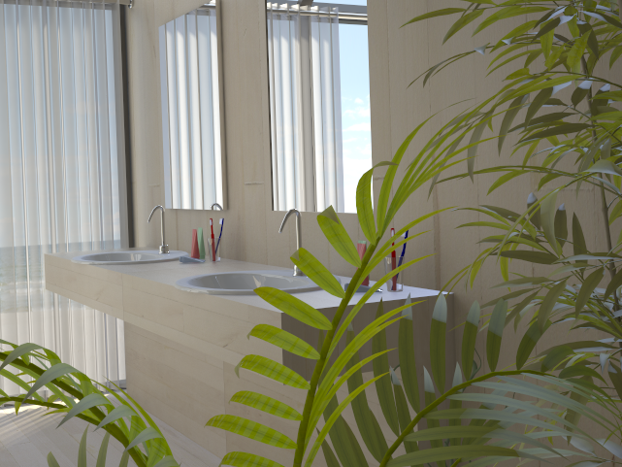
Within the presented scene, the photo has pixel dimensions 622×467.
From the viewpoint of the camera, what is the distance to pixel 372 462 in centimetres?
250

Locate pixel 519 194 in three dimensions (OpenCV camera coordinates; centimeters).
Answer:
(50, -10, 213)

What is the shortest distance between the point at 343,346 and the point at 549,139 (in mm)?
857

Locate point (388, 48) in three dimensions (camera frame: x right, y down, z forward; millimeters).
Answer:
(227, -546, 2536)

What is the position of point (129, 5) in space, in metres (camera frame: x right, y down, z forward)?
(-0.95, -1.20, 4.41)

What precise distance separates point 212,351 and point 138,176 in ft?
7.24

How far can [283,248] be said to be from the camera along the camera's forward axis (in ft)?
10.3

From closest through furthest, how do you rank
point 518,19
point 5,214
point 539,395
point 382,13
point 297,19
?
point 539,395, point 518,19, point 382,13, point 297,19, point 5,214

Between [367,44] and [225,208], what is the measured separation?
1148 mm

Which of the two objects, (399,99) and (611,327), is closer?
(611,327)

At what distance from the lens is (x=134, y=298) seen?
3.01 metres

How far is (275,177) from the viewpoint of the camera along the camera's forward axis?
319 cm

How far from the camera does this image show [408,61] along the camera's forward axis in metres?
2.46

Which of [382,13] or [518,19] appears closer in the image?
[518,19]

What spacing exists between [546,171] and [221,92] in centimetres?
252

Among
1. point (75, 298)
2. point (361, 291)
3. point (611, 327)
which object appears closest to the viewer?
point (611, 327)

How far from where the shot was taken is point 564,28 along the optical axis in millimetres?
1973

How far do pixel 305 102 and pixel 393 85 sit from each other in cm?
51

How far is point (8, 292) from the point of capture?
415 cm

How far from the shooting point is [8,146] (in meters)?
4.09

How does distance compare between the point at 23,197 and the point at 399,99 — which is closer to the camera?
the point at 399,99

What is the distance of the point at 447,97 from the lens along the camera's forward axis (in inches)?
91.6

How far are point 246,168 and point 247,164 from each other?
0.7 inches
